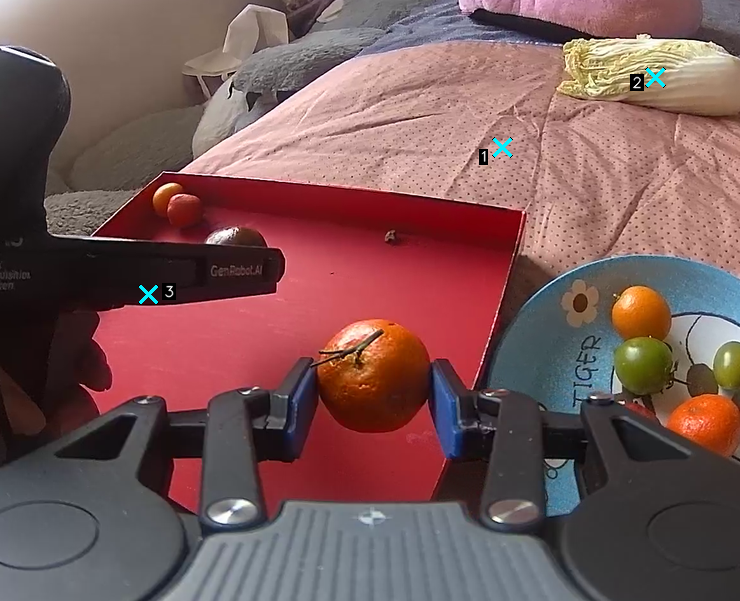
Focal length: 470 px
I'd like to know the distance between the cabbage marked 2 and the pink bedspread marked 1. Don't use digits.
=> Nineteen centimetres
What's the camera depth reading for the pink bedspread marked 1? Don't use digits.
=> Forty centimetres
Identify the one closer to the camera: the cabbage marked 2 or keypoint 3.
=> Keypoint 3
